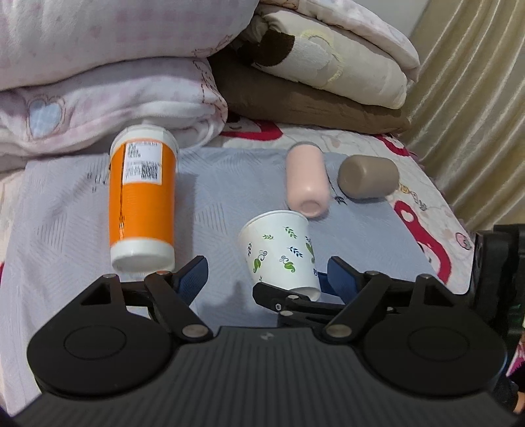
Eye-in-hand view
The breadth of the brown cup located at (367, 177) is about 3.0 inches.
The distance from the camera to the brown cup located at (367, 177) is 14.7 inches.
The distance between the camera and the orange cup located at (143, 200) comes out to 7.6 inches.
